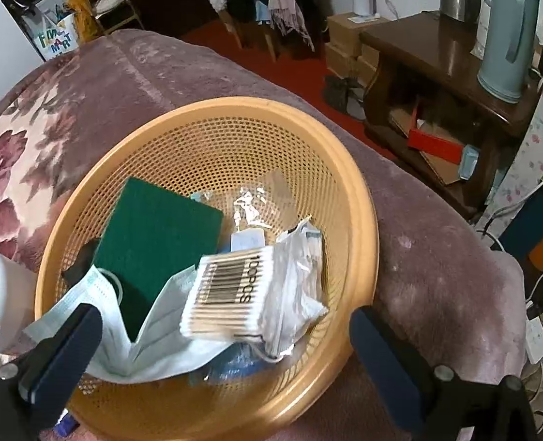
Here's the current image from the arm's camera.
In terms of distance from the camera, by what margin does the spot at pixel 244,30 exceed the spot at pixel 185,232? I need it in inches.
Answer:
about 49.1 inches
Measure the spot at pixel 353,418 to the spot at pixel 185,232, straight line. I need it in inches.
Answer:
about 8.5 inches
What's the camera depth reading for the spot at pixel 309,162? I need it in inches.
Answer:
about 8.3 inches
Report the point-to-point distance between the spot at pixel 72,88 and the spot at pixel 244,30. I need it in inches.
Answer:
about 48.0 inches
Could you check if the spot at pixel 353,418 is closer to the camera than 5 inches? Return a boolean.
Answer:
false
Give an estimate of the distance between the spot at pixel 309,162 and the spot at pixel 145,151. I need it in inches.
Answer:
about 6.5 inches
